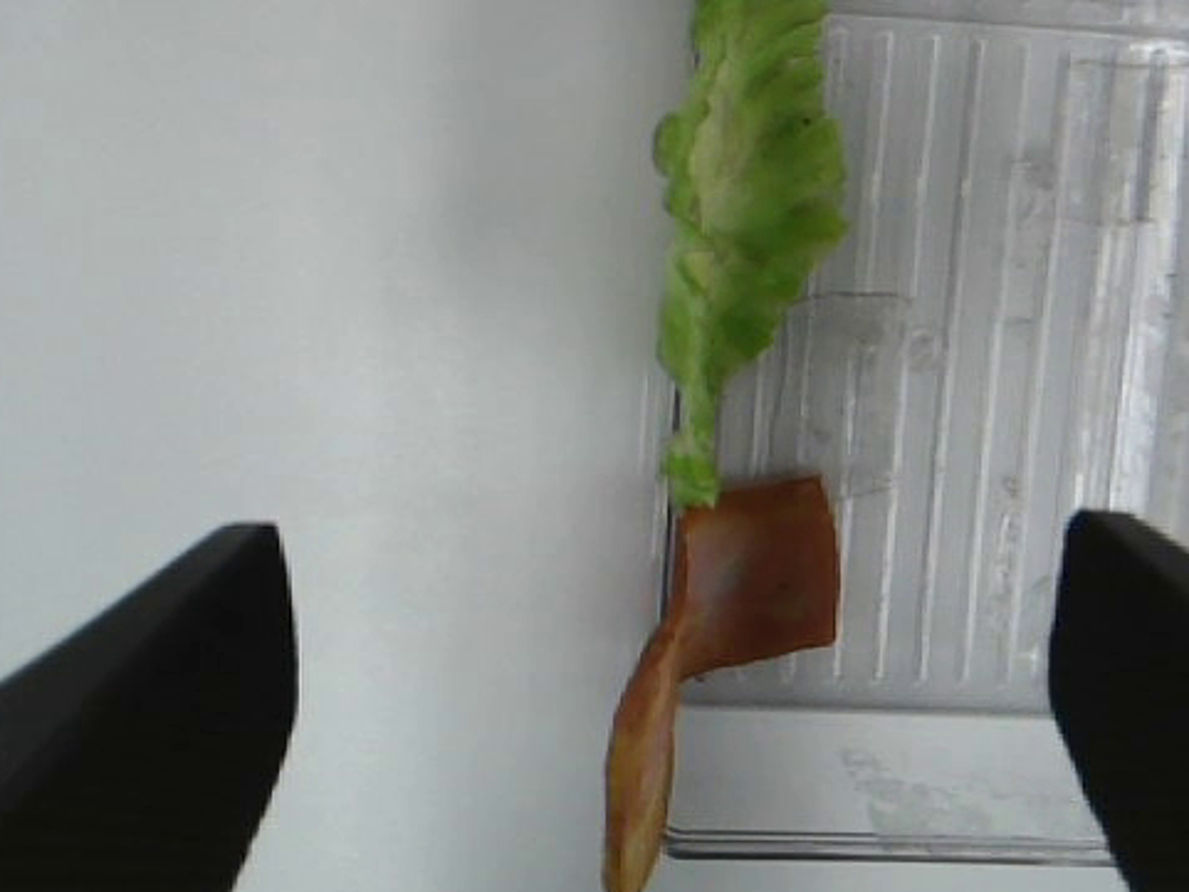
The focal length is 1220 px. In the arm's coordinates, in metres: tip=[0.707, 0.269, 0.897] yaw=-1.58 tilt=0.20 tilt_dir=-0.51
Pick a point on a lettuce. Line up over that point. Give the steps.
Lettuce: at (750, 156)
Where the gripper would land: (589, 279)
Gap right in the image ≈ 0.036 m
Gap up in the image ≈ 0.030 m
Image right, in the arm's axes = (cos(yaw), sin(yaw)) = (cos(-1.58), sin(-1.58)) = (-0.009, -1.000)
Image up, in the arm's axes = (-sin(yaw), cos(yaw)) = (1.000, -0.009)
Move = gap right × image right + gap up × image up = 0.036 × (-0.009, -1.000) + 0.030 × (1.000, -0.009) = (0.030, -0.036) m
Goal = tip + move = (0.707, 0.269) + (0.030, -0.036) = (0.737, 0.233) m
Length of the move = √(0.030² + (-0.036)²) = 0.047 m
Lined up to begin with (within 0.02 m)? 0.047 ≥ 0.02, so no
